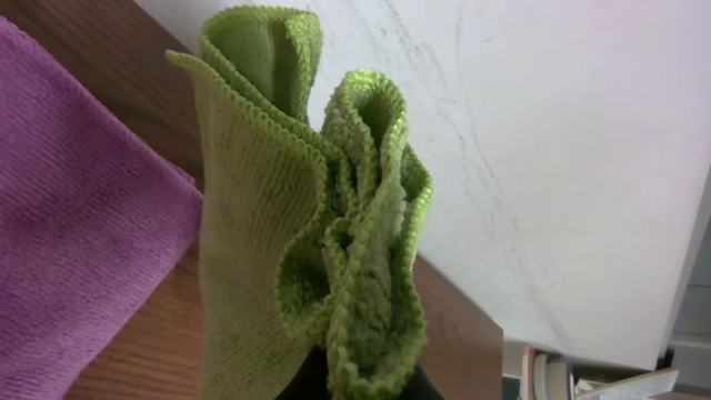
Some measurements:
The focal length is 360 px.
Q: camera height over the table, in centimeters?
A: Approx. 26.2 cm.
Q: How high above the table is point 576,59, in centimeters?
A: Approx. 25.6 cm.
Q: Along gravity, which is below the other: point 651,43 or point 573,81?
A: Point 573,81.
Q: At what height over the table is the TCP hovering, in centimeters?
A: Approx. 20.6 cm.
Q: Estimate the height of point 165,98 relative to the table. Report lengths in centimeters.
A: Approx. 0.0 cm.
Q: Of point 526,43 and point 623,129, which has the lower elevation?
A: Point 526,43.
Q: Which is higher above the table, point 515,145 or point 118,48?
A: Point 515,145.
